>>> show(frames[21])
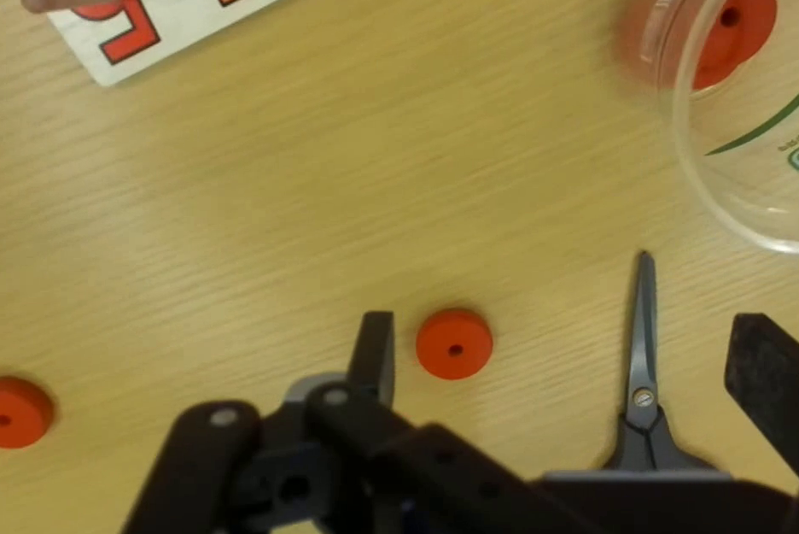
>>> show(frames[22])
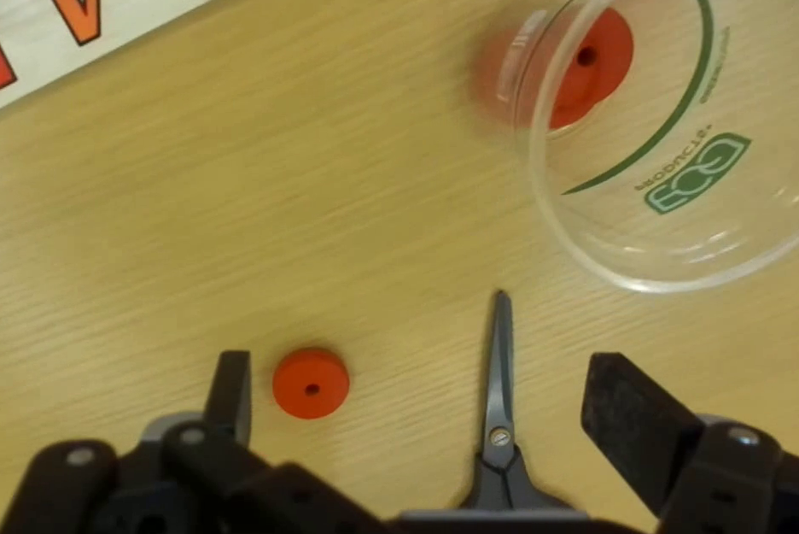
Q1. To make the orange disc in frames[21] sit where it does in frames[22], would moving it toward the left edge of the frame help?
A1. Yes

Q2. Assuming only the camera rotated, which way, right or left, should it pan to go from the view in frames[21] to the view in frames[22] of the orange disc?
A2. Right

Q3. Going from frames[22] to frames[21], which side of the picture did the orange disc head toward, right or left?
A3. Right

